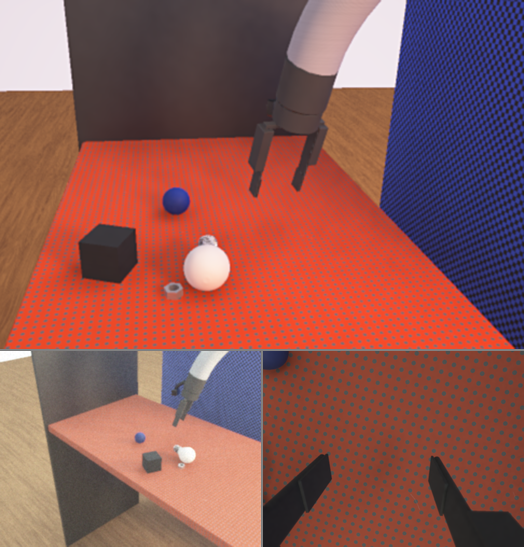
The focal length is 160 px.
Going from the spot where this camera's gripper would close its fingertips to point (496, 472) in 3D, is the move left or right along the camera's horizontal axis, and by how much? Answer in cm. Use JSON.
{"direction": "right", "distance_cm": 11.3}

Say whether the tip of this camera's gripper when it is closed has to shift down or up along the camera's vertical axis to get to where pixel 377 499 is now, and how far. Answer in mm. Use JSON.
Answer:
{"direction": "down", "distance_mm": 42}

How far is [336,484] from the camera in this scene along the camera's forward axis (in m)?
0.169

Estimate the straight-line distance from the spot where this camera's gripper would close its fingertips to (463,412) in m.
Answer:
0.106

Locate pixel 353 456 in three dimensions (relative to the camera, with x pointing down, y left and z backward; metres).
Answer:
(0.008, 0.042, -0.165)

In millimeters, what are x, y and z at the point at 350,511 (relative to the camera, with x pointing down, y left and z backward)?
(69, 47, -171)

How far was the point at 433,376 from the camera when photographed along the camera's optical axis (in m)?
0.154

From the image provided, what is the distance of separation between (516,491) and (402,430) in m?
0.132

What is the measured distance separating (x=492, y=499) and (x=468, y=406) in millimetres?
98

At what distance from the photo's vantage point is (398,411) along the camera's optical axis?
15.9cm

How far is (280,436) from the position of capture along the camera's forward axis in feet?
0.553

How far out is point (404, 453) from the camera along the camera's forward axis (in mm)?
162

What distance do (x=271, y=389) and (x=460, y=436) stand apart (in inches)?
7.99

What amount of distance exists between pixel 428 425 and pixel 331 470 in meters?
0.114

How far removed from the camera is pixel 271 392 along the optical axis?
0.542 feet

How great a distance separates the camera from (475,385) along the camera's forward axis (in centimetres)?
15.2

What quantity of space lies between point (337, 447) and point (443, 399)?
0.121 metres

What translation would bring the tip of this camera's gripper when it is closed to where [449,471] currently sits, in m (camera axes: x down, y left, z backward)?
(0.011, -0.067, -0.056)

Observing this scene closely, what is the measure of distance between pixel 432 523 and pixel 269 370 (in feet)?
0.776

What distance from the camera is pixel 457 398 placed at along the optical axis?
154mm

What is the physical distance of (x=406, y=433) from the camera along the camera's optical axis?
160 mm

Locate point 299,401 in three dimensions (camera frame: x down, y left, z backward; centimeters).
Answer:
(-5.1, 9.9, -16.4)
